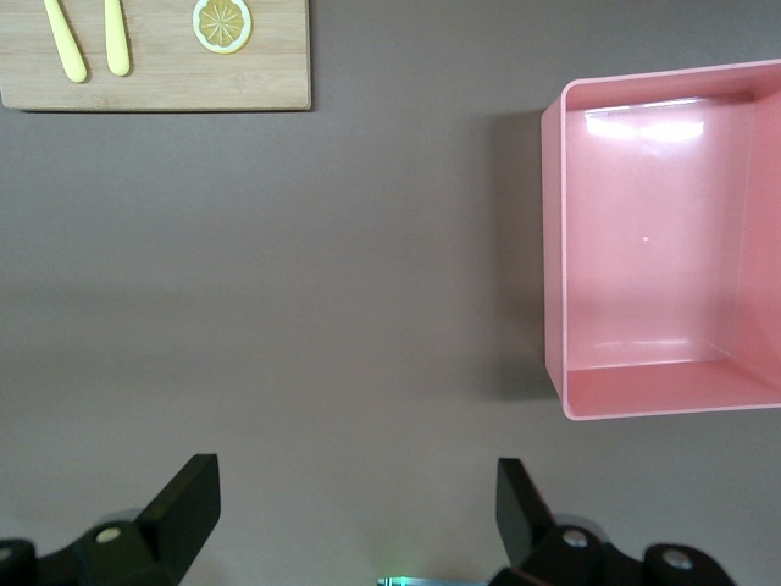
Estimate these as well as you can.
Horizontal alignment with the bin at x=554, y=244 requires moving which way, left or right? right
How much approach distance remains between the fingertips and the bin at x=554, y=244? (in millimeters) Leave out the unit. 319
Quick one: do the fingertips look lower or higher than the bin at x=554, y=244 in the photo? lower
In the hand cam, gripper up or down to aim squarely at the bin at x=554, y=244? up
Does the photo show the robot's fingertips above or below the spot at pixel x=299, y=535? above
